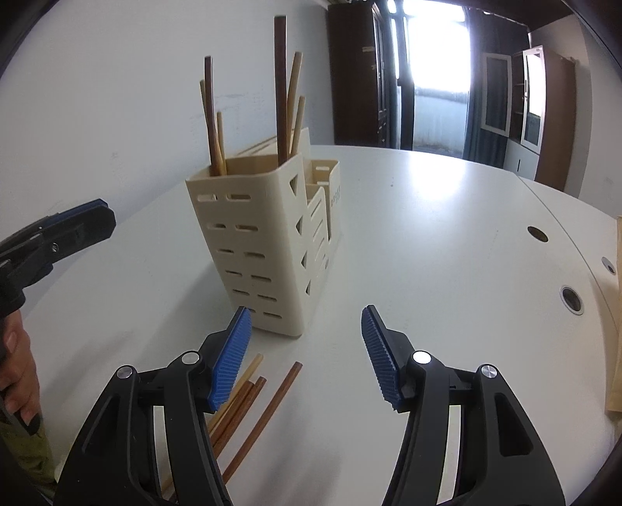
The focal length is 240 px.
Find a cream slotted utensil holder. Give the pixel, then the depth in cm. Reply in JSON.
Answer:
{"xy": [249, 249], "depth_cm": 16.8}

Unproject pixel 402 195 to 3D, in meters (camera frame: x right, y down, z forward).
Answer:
(0.193, -0.127, 0.471)

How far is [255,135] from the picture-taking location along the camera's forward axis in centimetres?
112.2

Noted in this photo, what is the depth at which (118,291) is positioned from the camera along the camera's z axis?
11.71 inches

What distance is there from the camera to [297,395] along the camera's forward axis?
18.1 centimetres

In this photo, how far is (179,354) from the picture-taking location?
21.5cm

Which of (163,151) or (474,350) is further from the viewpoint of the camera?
(163,151)

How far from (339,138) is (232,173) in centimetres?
225.2

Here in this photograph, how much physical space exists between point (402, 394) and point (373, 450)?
13.1 centimetres

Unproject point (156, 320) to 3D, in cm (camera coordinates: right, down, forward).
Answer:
(-20.2, 8.4, 25.4)

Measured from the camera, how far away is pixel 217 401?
0.065m

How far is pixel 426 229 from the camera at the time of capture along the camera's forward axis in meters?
0.363

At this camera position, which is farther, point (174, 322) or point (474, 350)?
point (174, 322)

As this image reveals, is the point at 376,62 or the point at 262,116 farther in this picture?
the point at 376,62

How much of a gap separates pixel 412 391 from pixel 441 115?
3351 mm

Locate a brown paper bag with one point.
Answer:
(615, 391)

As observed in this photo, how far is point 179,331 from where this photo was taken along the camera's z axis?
24.2cm

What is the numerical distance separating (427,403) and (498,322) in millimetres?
243

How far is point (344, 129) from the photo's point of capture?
6.735ft
